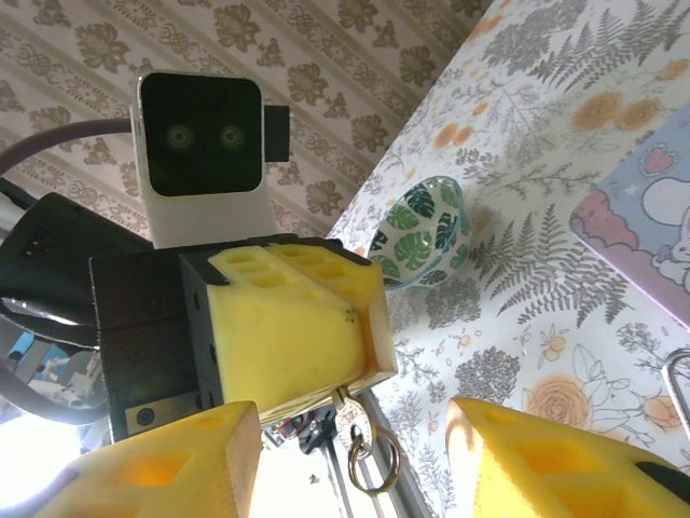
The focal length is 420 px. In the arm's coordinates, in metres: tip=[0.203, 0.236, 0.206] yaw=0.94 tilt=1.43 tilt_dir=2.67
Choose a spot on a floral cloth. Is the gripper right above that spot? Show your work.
Floral cloth: pixel (556, 85)
Going straight down, the gripper lands at: (353, 419)
Offset right in the picture ≈ 0.114 m
Offset up in the picture ≈ 0.381 m
Picture right, in the arm's axes = (cos(yaw), sin(yaw)) = (cos(0.94), sin(0.94)) = (0.590, 0.808)
Picture up, in the arm's axes = (-sin(yaw), cos(yaw)) = (-0.808, 0.590)
Move = offset right * picture right + offset up * picture up = 0.114 * (0.590, 0.808) + 0.381 * (-0.808, 0.590) = (-0.241, 0.317) m
New position = tip + move = (0.203, 0.236) + (-0.241, 0.317) = (-0.038, 0.553) m
Length of the move = sqrt((-0.241)^2 + 0.317^2) = 0.398 m
Lined up (within 0.02 m)? 0.398 >= 0.02, so no
